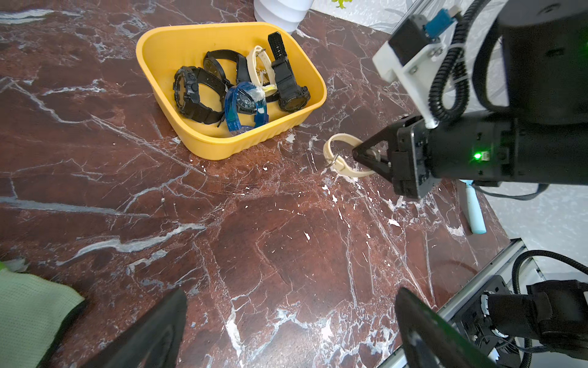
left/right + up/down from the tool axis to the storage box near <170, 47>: left by 15.8 centimeters; up by 11.4 centimeters
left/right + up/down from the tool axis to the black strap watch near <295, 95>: right by 0.4 centimeters; up by 5.7 centimeters
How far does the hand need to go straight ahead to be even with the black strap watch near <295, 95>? 28.6 centimeters
